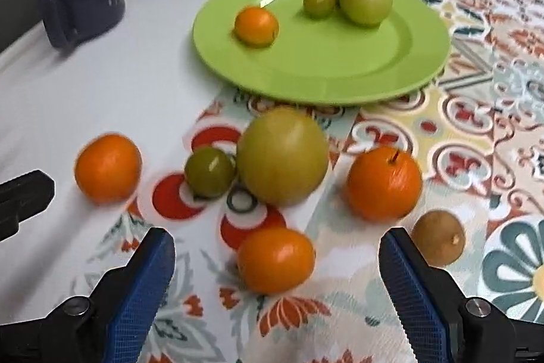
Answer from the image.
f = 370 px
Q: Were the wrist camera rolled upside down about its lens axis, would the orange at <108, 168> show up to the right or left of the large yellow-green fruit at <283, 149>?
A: Right
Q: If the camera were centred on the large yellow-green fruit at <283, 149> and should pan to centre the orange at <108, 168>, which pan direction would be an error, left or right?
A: Right
